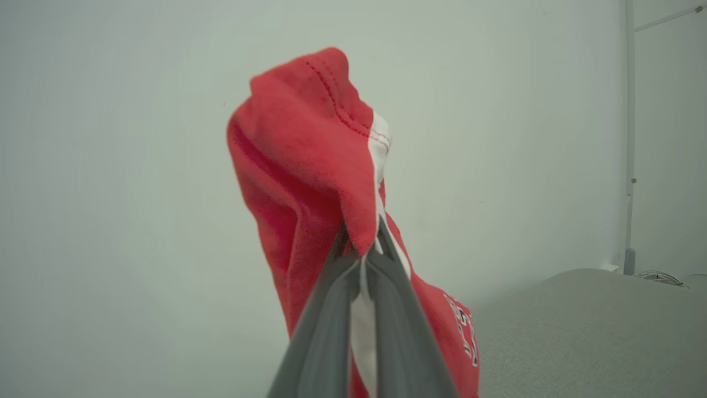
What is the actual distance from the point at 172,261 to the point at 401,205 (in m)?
0.478

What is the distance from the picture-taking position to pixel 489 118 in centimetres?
63.6

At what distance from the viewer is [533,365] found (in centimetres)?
43.2

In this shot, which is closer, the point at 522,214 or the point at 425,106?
the point at 425,106

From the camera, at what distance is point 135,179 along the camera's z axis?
476 mm

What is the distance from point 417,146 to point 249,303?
1.613ft

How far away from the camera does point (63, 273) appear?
1.502 ft

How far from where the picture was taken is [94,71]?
1.424 feet

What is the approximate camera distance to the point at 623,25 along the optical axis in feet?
2.598

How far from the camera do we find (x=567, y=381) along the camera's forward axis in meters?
0.392

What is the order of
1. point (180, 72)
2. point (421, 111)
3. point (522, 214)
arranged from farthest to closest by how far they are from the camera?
point (522, 214) > point (421, 111) > point (180, 72)

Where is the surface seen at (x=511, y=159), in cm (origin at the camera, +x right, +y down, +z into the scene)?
(39.6, -9.4, 67.8)

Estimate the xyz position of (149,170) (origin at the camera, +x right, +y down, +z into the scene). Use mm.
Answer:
(-363, -47, 479)

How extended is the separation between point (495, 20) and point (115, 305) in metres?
0.988

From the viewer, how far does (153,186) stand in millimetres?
487

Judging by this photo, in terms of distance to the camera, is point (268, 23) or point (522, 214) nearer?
point (268, 23)

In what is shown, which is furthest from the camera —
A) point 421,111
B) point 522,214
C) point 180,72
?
point 522,214

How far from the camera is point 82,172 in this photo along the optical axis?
44.7cm

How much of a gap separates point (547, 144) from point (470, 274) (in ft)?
1.329

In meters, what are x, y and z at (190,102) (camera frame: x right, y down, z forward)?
(-0.287, -0.167, 0.475)

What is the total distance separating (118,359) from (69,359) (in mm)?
80

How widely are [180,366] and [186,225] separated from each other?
30.6 cm

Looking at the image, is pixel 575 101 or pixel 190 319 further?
pixel 575 101
